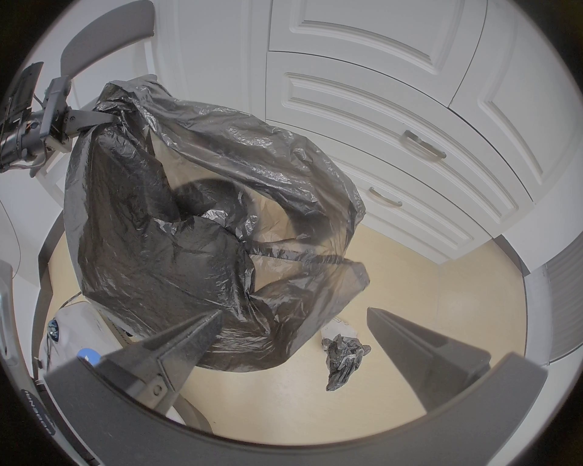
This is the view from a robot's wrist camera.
**Question:** How much farther from the viewer is the spot at (404, 303) than the spot at (310, 368)? Use metres. Roughly is fine. Return JSON.
**Answer:** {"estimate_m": 0.10}

**Question:** Please identify which of the spot at (302, 353) and the spot at (400, 267) is nearest the camera. Return JSON.
**Answer:** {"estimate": "spot at (302, 353)"}

**Question:** When you look at this picture and think about how far things are from the camera, which would you say is nearer, the spot at (305, 130) or the spot at (351, 367)? Return JSON.
**Answer:** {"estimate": "spot at (351, 367)"}

**Question:** Tell me the distance between the camera and the spot at (376, 112). Use metres. Roughly is fine. Return JSON.
**Answer:** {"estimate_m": 0.26}

**Question:** Give me the direct distance from the spot at (351, 367) to the spot at (376, 112). Use metres. Roughly is fine. Return JSON.
**Answer:** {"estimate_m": 0.50}

